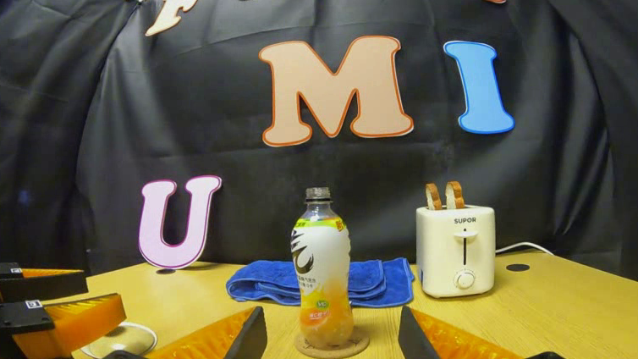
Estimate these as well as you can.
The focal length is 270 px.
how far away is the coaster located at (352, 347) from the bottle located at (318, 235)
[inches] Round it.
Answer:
about 7 in
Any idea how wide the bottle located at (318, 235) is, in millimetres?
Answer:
about 56 mm
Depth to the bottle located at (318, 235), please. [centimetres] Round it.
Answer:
about 27 cm
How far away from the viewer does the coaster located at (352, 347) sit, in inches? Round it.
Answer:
about 11 in
